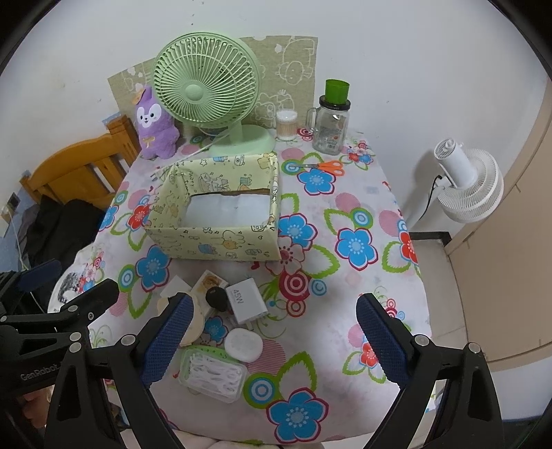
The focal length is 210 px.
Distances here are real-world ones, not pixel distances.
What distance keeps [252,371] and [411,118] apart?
2.578ft

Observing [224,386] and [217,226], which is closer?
[224,386]

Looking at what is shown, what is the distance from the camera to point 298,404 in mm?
229

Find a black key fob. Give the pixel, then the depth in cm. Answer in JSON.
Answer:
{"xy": [216, 297], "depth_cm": 29.1}

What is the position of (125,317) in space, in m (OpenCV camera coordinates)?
(-0.271, 0.148, 0.297)

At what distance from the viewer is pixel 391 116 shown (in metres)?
0.513

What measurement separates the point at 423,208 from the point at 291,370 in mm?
724

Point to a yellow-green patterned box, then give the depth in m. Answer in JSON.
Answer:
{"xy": [221, 242], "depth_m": 0.288}

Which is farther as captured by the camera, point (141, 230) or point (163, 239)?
point (141, 230)

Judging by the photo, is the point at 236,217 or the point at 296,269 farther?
the point at 236,217

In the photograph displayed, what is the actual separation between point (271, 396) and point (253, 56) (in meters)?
0.517

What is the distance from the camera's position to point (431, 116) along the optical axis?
47.8 centimetres

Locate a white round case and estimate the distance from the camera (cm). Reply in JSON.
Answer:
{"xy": [244, 344], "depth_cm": 26.3}

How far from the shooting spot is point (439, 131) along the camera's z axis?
0.515 m

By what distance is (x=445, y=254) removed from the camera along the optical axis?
44.14 inches

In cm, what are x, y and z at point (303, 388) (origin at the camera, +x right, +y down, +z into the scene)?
(4.1, 21.4, 24.3)

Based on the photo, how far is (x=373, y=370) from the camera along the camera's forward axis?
9.69 inches

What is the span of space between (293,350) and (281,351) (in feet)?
0.054

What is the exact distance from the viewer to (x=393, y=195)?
0.423m

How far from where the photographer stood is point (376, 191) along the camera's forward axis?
0.429m
